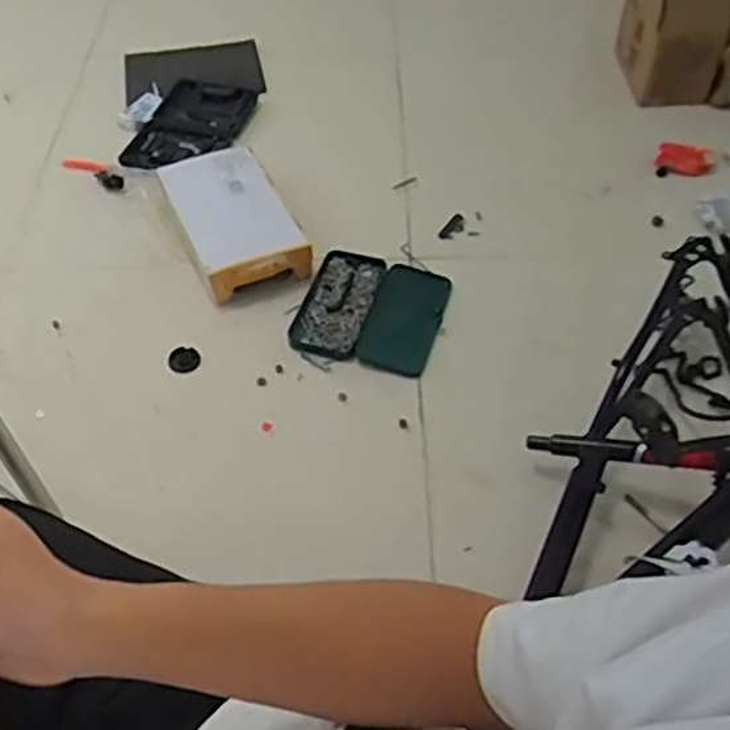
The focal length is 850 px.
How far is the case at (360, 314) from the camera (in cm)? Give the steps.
Edges: (301, 303), (437, 336)
True span across the line of sight ≈ 25.4 cm
Span in pixels = √((437 − 301)² + (336 − 303)²) = 140 px
Distance = focal length × true span / span in pixels = 850 × 25.4 / 140 = 154.2 cm
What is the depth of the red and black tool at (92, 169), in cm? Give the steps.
Edges: (66, 159), (123, 189)
True span across the line of sight ≈ 13.9 cm
Span in pixels = √((123 − 66)² + (189 − 159)²) = 64 px
Distance = focal length × true span / span in pixels = 850 × 13.9 / 64 = 184.6 cm
